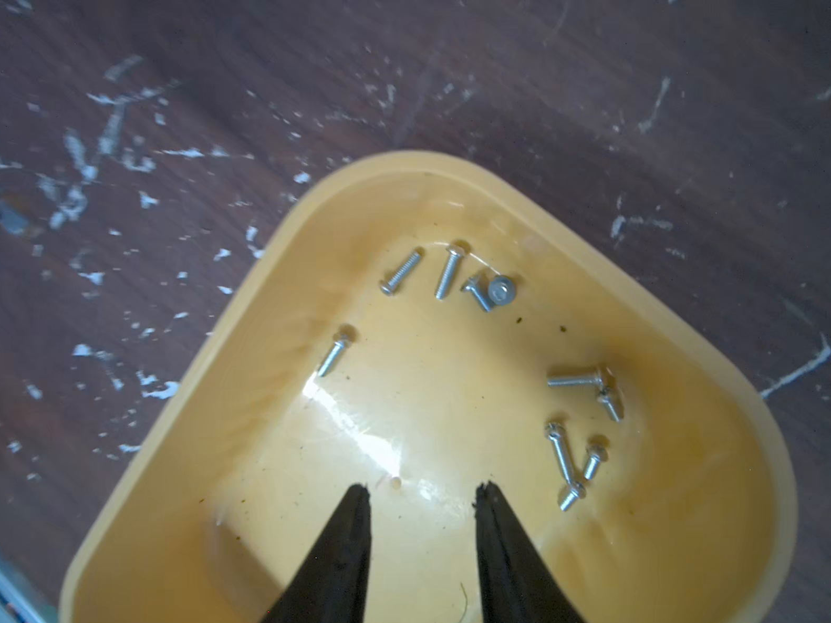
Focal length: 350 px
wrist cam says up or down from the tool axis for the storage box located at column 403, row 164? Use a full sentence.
In the camera picture, the jaws need to travel toward the storage box located at column 403, row 164 by going up.

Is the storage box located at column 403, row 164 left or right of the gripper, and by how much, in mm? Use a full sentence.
The off-center distance of the storage box located at column 403, row 164 from the gripper centerline is 5 mm to the left.

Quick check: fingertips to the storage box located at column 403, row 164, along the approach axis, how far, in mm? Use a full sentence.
The approach depth from the fingertips to the storage box located at column 403, row 164 is about 46 mm.

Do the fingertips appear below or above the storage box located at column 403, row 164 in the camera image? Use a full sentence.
The fingertips appear below the storage box located at column 403, row 164 in the camera image.

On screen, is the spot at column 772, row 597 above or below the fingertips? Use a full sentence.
The spot at column 772, row 597 appears below the fingertips in the frame.

